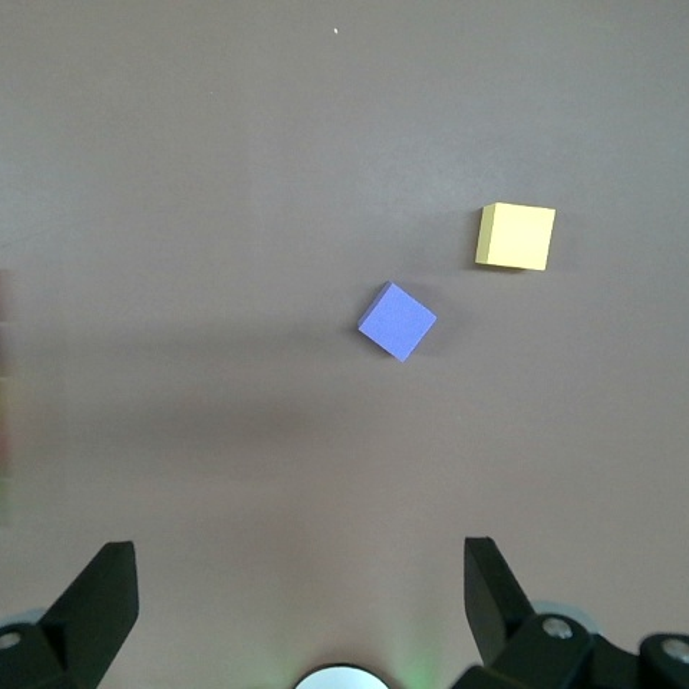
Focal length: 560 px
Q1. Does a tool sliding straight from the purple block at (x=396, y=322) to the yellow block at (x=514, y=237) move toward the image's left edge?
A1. no

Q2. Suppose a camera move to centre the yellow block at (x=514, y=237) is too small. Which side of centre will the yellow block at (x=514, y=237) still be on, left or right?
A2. right

